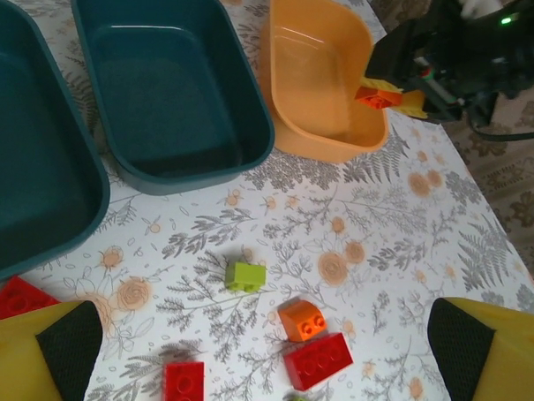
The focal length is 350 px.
If we only count the gripper's forward direction, how far is the green lego @ <245, 276> from the fingertips?
Options: 26.5cm | 18.8cm | 37.5cm
Answer:
18.8cm
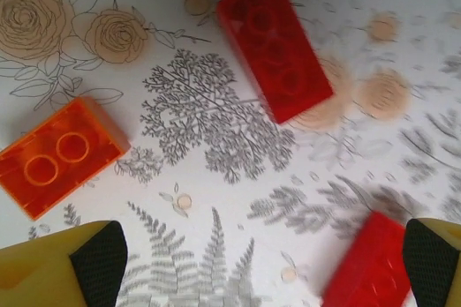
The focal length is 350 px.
If we only count the gripper's forward direction, how far is the red brick @ <274, 48> from the fingertips?
Options: 3.3cm | 5.4cm | 2.0cm | 8.9cm
Answer:
8.9cm
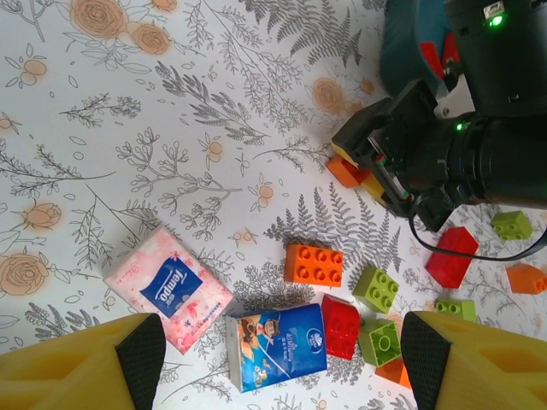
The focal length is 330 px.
If we only count the gripper's forward direction, how far is the blue printed packet @ <275, 342> from the fingertips?
Options: 11.0cm | 7.4cm | 16.4cm | 5.0cm
Answer:
11.0cm
